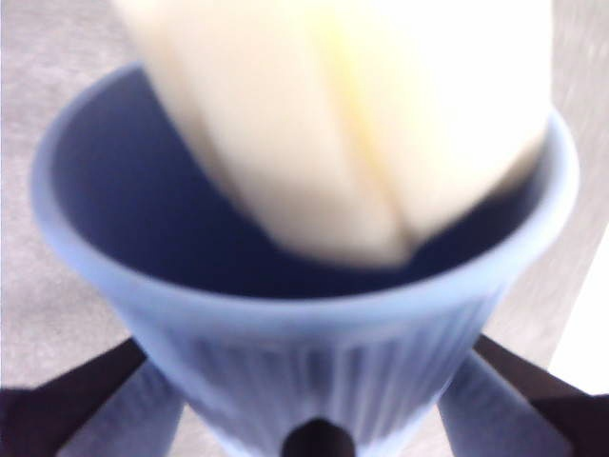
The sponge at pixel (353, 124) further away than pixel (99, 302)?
No.
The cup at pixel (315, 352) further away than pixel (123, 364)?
No.
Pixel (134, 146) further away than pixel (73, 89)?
No.
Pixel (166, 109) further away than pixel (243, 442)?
Yes.
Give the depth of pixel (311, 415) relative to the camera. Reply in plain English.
Around 7.1 centimeters.
